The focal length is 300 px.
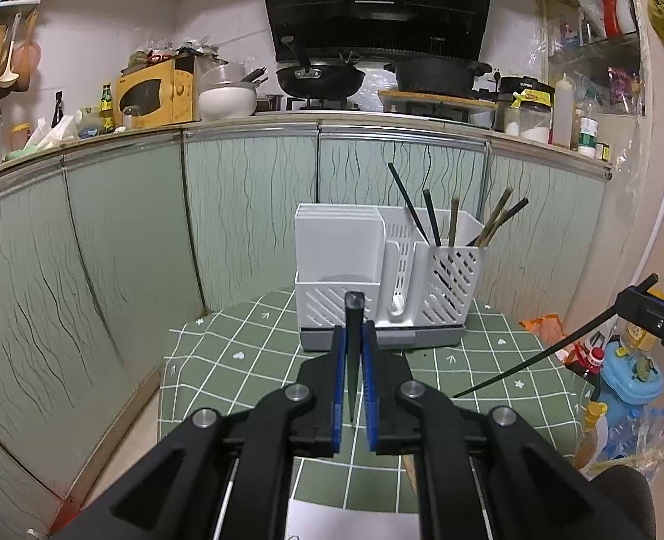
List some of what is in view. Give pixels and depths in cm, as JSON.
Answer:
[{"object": "desk", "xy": [253, 356], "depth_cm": 38.3}, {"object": "dark chopstick", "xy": [352, 328], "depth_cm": 11.0}, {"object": "white slotted utensil holder", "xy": [383, 275], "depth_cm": 35.5}]

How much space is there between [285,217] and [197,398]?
0.614 metres

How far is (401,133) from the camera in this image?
2.220 ft

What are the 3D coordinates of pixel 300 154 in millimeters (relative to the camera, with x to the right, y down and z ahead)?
(-88, -309, 749)

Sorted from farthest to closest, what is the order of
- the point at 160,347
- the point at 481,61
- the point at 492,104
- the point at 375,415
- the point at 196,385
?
the point at 481,61, the point at 160,347, the point at 492,104, the point at 196,385, the point at 375,415

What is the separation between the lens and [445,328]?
38.6cm

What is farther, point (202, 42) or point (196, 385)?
point (202, 42)

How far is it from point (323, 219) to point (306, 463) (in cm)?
26.7

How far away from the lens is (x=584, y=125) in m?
0.563

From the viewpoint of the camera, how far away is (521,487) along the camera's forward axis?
3.9 centimetres

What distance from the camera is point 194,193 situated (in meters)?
0.860

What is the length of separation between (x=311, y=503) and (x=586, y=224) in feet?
3.192

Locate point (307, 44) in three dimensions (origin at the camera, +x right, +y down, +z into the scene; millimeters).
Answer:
(-121, -973, 1005)

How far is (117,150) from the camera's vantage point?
1.785 feet

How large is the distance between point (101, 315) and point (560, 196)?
1.261 m

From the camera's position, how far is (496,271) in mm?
770

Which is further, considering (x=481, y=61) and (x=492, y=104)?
(x=481, y=61)

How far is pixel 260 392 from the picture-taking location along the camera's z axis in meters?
0.329
